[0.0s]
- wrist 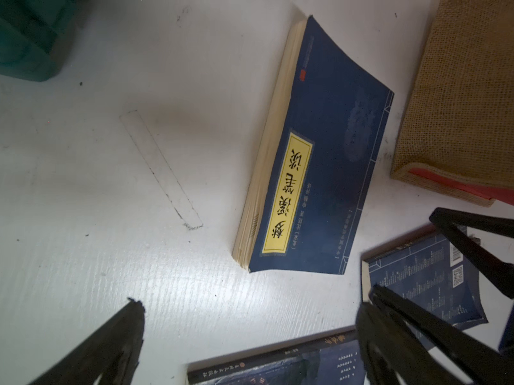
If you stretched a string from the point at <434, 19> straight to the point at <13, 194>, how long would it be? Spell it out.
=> thirty-nine centimetres
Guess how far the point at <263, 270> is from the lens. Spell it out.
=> nineteen centimetres
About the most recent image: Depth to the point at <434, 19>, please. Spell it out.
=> twenty-three centimetres
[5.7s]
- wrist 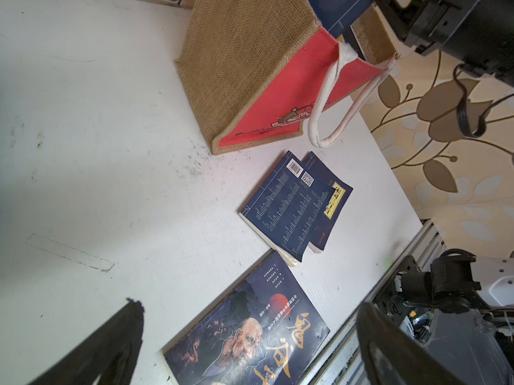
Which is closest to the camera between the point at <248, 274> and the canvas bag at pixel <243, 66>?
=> the canvas bag at pixel <243, 66>
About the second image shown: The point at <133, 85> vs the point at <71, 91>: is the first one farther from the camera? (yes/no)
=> yes
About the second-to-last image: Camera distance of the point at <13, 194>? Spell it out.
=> twelve centimetres
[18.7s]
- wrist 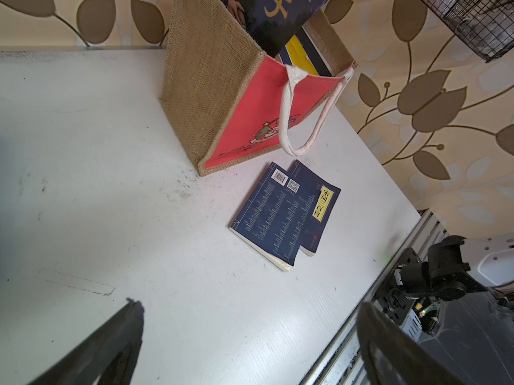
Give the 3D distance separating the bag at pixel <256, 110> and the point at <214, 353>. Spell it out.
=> thirty-three centimetres
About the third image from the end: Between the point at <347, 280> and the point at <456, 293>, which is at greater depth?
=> the point at <456, 293>
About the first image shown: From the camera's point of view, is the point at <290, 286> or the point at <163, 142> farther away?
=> the point at <290, 286>
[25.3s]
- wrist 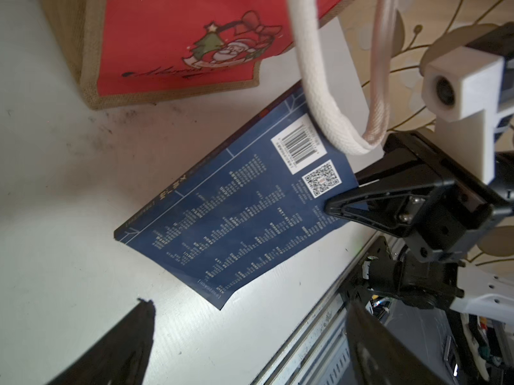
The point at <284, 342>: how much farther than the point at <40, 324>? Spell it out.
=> fifteen centimetres
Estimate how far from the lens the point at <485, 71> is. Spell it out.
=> thirteen centimetres
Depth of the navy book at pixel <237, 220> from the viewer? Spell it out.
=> nineteen centimetres
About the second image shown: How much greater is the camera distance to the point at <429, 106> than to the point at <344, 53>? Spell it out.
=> thirty-nine centimetres
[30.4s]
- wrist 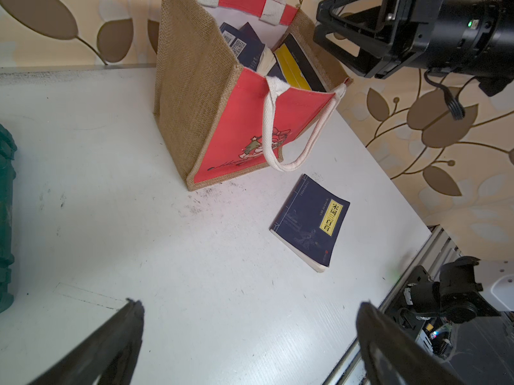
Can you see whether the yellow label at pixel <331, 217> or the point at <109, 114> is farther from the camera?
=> the yellow label at pixel <331, 217>
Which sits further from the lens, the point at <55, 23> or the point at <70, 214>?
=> the point at <55, 23>
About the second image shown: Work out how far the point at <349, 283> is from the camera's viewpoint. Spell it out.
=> forty-four centimetres
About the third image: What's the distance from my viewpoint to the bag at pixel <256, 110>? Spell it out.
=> thirty-two centimetres
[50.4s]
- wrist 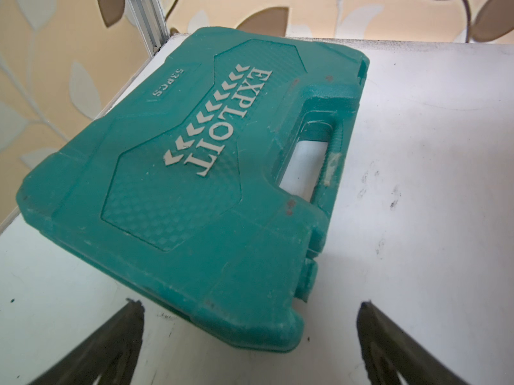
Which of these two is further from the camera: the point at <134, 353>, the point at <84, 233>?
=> the point at <84, 233>
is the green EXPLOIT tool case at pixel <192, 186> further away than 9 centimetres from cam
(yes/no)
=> yes
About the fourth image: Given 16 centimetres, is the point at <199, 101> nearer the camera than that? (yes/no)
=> no
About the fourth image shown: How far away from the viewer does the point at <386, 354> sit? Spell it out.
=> seven centimetres
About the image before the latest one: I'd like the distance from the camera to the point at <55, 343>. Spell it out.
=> twenty-five centimetres
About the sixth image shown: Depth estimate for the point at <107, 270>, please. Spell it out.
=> eleven centimetres
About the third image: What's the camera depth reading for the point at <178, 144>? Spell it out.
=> forty-three centimetres
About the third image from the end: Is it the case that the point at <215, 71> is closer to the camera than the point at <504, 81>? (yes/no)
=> no
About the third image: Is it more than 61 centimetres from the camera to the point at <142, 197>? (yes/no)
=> no
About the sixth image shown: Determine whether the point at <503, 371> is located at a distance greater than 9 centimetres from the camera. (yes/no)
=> yes
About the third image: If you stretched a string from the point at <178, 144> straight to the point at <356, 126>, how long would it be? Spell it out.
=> sixty-four centimetres
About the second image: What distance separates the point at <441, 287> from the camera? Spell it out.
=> forty-one centimetres
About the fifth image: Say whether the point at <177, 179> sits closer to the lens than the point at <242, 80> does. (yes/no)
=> no
